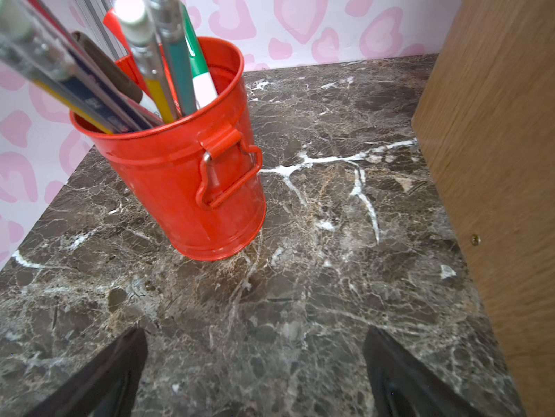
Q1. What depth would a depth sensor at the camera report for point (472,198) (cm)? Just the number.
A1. 16.6

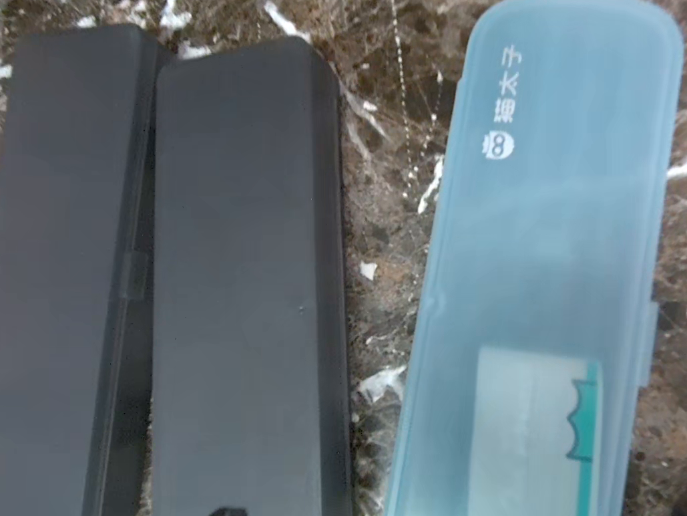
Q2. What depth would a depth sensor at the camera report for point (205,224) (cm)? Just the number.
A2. 18.7

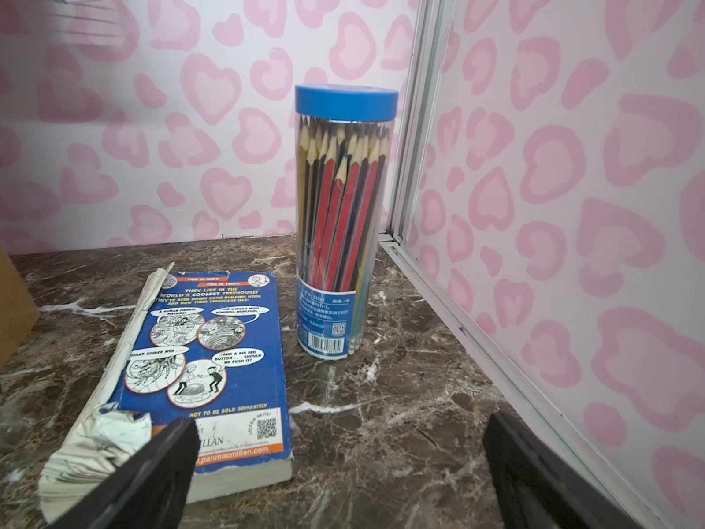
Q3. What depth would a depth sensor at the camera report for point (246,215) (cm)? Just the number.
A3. 47.3

